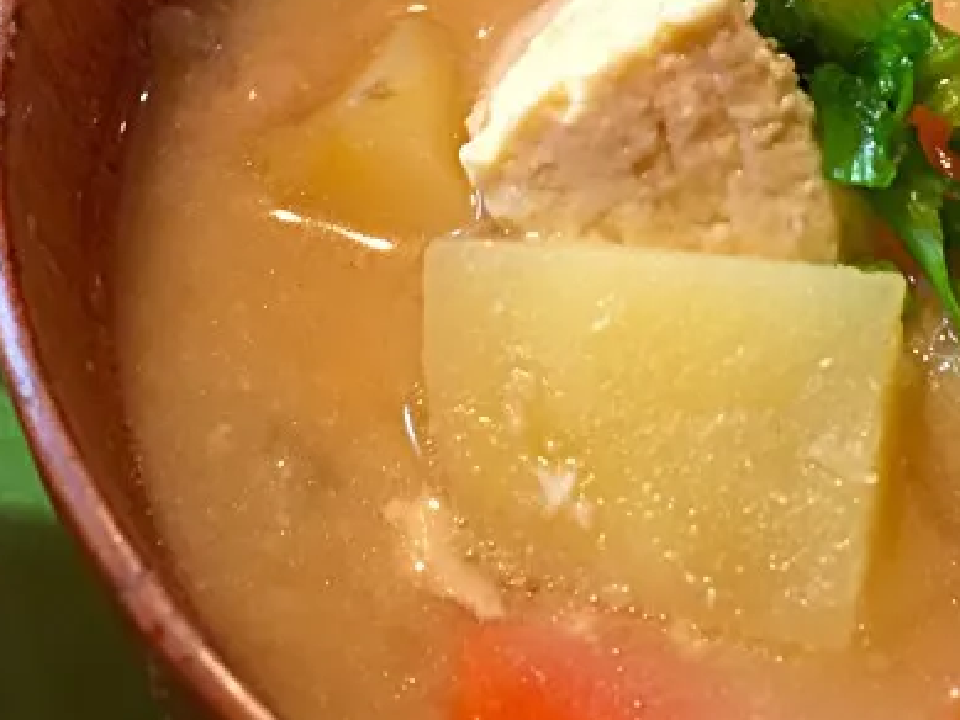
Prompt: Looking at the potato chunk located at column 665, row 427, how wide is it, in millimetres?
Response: 33 mm

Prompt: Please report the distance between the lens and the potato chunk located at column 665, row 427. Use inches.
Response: 8.2 in

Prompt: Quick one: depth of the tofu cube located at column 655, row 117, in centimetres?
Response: 21.4 cm

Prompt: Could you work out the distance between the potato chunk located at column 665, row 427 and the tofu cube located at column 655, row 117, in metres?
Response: 0.022 m

